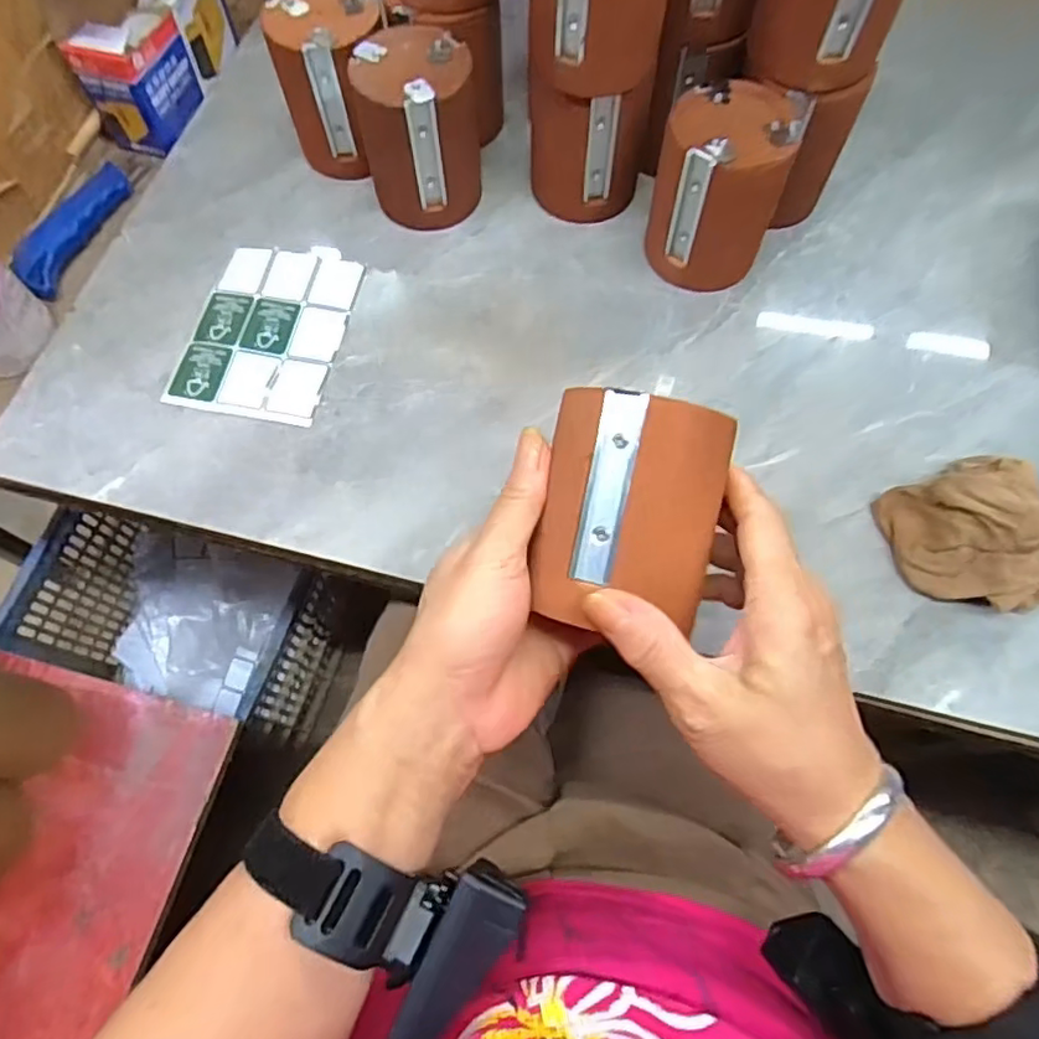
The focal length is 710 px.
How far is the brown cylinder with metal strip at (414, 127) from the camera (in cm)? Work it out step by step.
Edge pixels: (405, 24), (425, 231)
Real size ≈ 14.4 cm
Size in pixels = √((425 − 405)² + (231 − 24)²) = 208 px
Distance = focal length × real size / size in pixels = 710 × 14.4 / 208 = 49.2 cm
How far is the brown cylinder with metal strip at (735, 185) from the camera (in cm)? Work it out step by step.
Edge pixels: (752, 80), (683, 289)
Real size ≈ 14.4 cm
Size in pixels = √((752 − 683)² + (289 − 80)²) = 220 px
Distance = focal length × real size / size in pixels = 710 × 14.4 / 220 = 46.5 cm
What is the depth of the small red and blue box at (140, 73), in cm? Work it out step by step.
Edge pixels: (87, 25), (164, 156)
Real size ≈ 11.7 cm
Size in pixels = √((164 − 87)² + (156 − 25)²) = 152 px
Distance = focal length × real size / size in pixels = 710 × 11.7 / 152 = 54.7 cm
